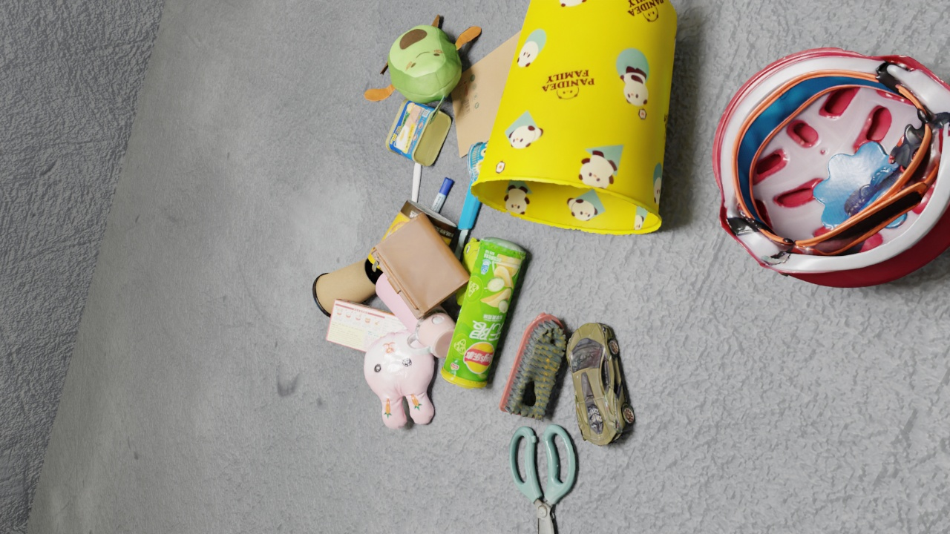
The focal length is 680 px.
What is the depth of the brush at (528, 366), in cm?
93.3
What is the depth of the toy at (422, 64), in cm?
115.6
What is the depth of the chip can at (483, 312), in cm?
100.4
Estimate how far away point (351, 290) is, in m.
1.21
